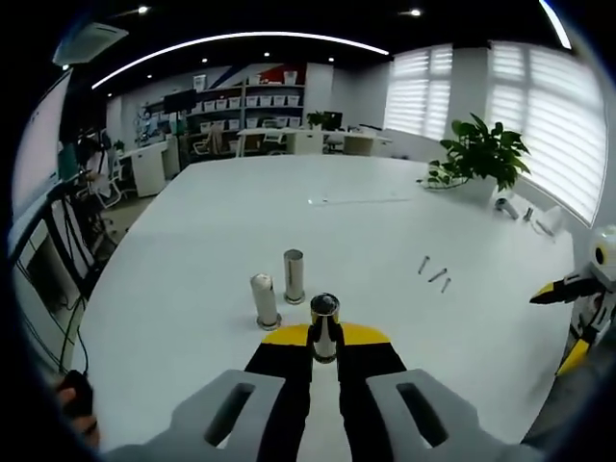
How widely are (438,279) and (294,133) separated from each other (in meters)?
2.757

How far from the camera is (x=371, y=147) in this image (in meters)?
2.895

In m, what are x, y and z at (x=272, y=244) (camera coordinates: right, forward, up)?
(-0.077, 0.317, -0.016)

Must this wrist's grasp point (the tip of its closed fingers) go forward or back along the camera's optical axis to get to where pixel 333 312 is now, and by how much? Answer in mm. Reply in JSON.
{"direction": "back", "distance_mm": 23}

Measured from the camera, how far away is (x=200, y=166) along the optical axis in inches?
29.92

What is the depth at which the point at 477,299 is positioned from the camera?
0.230 metres

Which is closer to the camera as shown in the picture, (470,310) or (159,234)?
(470,310)

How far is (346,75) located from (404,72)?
6.573 feet

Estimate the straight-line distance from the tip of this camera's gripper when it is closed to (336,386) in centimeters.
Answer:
8.2

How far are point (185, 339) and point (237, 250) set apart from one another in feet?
0.533

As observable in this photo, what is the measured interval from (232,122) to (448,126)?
4388 mm

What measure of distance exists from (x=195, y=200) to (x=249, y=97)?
4.690 metres

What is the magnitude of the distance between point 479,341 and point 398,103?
13.177ft

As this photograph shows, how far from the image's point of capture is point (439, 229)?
40.5 centimetres

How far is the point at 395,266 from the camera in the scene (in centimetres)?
29.2

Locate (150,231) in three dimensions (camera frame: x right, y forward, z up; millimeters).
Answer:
(-357, 313, 7)

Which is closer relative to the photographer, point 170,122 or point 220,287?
point 220,287

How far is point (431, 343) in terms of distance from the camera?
0.180 m

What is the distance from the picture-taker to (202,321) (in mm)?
183

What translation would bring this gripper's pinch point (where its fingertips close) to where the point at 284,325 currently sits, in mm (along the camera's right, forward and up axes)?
(-43, 82, -38)

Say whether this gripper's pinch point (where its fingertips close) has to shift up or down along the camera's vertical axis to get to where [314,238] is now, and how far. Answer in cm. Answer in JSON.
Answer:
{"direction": "up", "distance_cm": 5.3}

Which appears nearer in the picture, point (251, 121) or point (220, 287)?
point (220, 287)

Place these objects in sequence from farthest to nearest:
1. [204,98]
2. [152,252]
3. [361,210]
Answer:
[204,98]
[361,210]
[152,252]

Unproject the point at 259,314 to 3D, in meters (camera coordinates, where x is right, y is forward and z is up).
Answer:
(-0.062, 0.186, -0.079)

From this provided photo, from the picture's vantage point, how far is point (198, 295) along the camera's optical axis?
0.213 m

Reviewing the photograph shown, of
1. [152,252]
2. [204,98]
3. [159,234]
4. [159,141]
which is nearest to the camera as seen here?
[152,252]

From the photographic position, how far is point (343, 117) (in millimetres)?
4542
